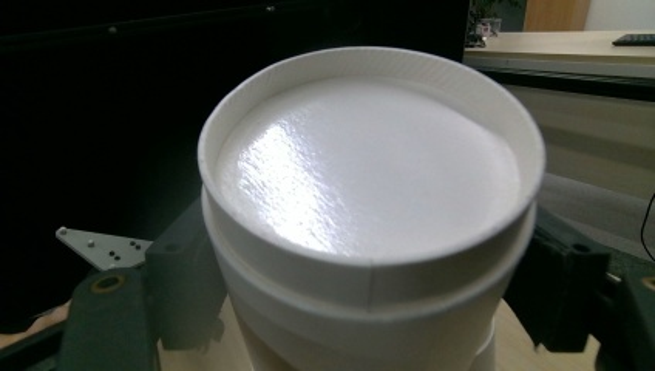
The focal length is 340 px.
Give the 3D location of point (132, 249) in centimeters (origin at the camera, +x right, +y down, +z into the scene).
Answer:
(-18.5, 6.1, 31.8)

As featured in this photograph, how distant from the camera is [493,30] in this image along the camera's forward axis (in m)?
1.861

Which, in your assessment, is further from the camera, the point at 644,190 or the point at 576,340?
the point at 644,190

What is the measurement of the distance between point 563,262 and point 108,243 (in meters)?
0.352

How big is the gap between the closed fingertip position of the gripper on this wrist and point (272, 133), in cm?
4.3

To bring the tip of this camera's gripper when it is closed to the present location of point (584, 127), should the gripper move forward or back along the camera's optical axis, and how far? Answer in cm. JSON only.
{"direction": "forward", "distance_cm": 118.9}

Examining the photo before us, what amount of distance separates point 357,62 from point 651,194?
5.328 ft

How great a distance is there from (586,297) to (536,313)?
0.011 m

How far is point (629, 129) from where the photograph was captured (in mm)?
1191

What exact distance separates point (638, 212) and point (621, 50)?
2.316 feet

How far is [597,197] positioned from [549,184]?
0.215 m

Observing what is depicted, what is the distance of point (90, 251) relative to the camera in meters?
0.299

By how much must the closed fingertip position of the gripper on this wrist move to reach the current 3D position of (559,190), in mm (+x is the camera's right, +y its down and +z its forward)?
(1168, 15, 1560)

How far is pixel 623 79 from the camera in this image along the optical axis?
1.006 meters

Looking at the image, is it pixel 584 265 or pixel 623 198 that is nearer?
pixel 584 265

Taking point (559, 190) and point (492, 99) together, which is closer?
point (492, 99)

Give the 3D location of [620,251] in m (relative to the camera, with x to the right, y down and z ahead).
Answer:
(1.170, 0.258, 1.322)

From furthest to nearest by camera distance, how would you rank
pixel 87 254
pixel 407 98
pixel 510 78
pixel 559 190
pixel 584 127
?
pixel 559 190 → pixel 584 127 → pixel 510 78 → pixel 87 254 → pixel 407 98

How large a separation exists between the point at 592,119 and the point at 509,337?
1.278 meters

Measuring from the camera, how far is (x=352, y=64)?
94mm

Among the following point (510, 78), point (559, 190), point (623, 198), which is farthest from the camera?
point (559, 190)

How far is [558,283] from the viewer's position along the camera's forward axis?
0.071 meters

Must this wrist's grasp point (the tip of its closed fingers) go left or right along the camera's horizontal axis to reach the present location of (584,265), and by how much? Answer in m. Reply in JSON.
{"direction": "right", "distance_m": 0.044}

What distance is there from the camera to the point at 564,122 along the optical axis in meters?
1.352

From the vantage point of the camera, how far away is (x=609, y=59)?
1096 millimetres

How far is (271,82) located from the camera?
8.8 cm

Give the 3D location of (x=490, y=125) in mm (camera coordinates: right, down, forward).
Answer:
(39, -14, 78)
